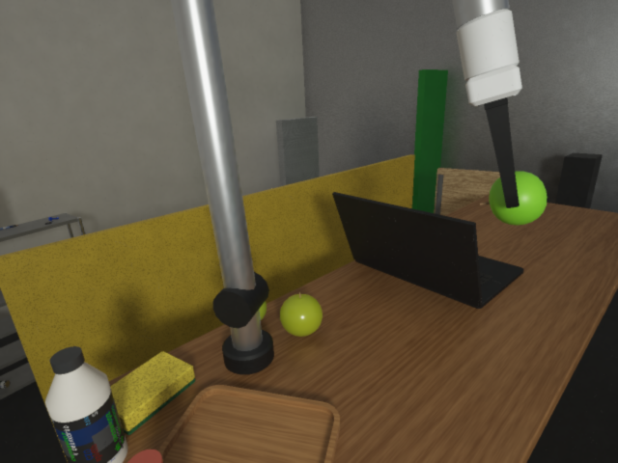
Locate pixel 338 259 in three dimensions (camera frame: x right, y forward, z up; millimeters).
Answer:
(121, 1493, -117)

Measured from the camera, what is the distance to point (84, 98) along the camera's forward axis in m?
2.37

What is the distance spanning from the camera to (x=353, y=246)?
910mm

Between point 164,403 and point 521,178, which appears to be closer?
point 521,178

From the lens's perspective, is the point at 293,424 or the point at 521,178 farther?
the point at 293,424

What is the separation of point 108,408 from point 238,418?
0.16 m

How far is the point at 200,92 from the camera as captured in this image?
17.64 inches

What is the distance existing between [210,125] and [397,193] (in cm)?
133.3

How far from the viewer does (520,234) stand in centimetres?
107.1

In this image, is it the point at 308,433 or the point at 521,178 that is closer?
the point at 521,178

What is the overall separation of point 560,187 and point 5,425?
3.19 m

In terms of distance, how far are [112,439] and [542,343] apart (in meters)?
0.65

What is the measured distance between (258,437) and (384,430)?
0.16 m

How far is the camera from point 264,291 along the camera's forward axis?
577mm

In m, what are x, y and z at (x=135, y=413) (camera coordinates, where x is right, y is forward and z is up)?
(-0.230, 0.483, -0.241)

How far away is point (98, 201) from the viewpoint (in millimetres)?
2552

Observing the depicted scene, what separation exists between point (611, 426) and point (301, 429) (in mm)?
1543

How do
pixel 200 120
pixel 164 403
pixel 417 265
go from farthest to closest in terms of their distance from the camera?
1. pixel 417 265
2. pixel 164 403
3. pixel 200 120

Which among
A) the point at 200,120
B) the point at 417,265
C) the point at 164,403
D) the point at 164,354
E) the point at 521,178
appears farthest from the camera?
the point at 417,265

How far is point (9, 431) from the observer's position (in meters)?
1.48

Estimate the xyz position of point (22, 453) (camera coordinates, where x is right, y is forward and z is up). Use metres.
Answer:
(-1.088, 1.384, -0.846)

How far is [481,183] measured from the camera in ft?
5.79

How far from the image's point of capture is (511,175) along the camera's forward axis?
0.36 m
